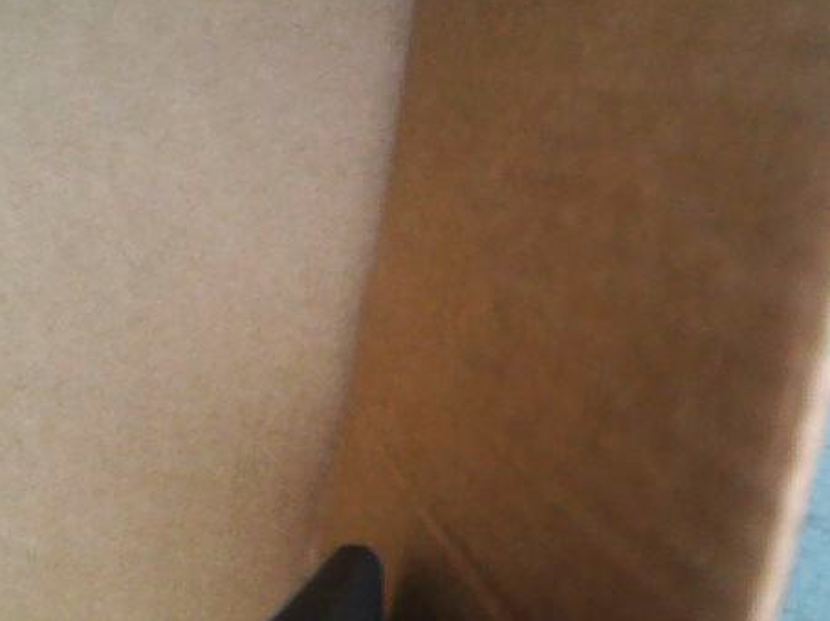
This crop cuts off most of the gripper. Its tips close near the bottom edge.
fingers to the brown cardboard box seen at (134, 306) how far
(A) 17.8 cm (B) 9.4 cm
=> B
